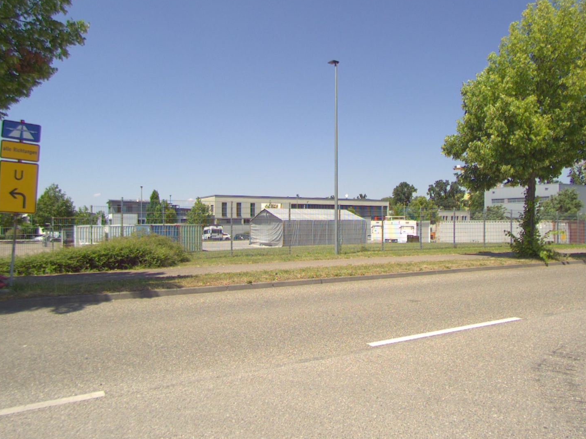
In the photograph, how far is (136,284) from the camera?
7.24m

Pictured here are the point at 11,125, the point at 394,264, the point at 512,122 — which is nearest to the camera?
the point at 11,125

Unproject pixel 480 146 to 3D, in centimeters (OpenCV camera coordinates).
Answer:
(634, -239, 1385)

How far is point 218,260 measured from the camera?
12.7m

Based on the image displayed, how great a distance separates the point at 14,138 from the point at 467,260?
38.4 ft

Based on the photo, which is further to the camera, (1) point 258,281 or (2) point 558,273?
(2) point 558,273

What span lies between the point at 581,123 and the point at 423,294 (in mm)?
10672

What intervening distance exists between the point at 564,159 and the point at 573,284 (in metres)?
8.80

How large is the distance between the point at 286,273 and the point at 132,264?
16.3ft

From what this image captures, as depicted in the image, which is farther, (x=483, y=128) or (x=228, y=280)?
(x=483, y=128)

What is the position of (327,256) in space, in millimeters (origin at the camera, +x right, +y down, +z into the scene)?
(1211, 1258, 14202)

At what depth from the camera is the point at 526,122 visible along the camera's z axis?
13.7m

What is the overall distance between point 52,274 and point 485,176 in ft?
50.5

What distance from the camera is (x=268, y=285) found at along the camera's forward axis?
27.5ft

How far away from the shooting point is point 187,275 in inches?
328

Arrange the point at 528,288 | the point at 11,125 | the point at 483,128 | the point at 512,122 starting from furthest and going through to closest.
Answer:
the point at 483,128 > the point at 512,122 > the point at 528,288 > the point at 11,125

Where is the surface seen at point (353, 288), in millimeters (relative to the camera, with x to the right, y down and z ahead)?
(1209, 1332, 8209)

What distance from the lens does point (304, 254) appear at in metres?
14.5

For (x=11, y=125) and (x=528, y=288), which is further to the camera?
(x=528, y=288)

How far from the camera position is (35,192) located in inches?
286

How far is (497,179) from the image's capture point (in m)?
16.6

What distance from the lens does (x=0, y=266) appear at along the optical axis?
9761mm

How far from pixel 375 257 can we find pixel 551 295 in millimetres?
6228
